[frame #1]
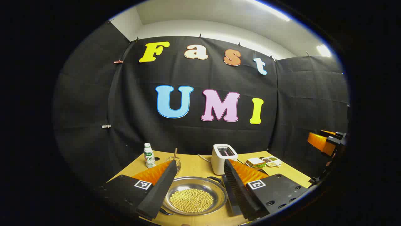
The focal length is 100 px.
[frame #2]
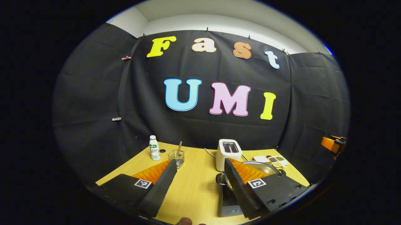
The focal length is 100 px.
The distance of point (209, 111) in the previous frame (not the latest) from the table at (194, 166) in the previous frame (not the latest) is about 54.3 centimeters.
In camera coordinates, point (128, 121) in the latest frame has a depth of 85.2 centimeters.
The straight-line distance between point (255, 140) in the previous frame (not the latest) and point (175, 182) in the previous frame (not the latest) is 92.7 centimeters.
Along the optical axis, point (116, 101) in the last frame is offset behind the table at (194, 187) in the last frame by 40.4 centimeters.
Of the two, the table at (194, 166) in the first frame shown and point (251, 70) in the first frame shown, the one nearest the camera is the table at (194, 166) in the first frame shown.
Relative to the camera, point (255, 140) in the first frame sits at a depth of 95.0 centimeters.
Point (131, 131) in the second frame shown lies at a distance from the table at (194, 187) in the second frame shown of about 89.0 centimeters.
